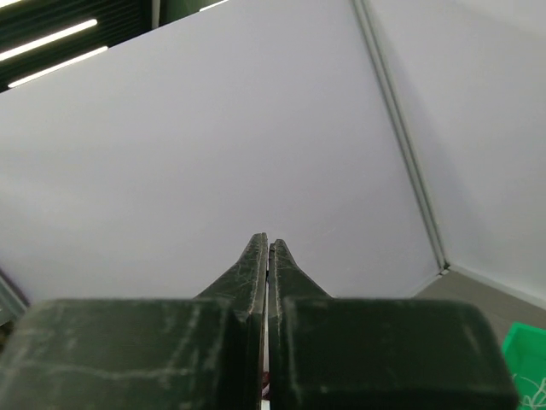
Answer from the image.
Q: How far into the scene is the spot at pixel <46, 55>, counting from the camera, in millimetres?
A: Approximately 3119 millimetres.
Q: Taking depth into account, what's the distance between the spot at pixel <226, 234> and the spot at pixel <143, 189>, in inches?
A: Estimated: 8.8 inches.
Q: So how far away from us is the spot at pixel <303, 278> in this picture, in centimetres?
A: Roughly 9.6 centimetres from the viewpoint.
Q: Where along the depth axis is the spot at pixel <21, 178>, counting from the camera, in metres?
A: It's roughly 0.673 metres from the lens.
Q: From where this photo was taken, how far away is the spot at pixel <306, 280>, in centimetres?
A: Roughly 9.4 centimetres from the viewpoint.
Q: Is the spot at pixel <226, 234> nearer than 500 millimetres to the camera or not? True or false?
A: false
